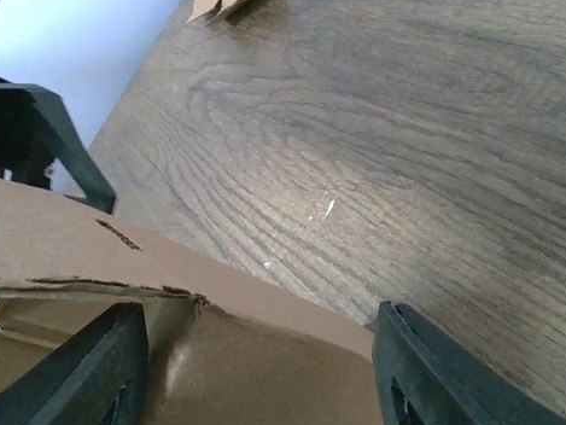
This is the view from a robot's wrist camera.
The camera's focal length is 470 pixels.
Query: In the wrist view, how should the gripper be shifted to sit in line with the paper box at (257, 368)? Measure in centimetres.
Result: left 0.1 centimetres, then down 1.0 centimetres
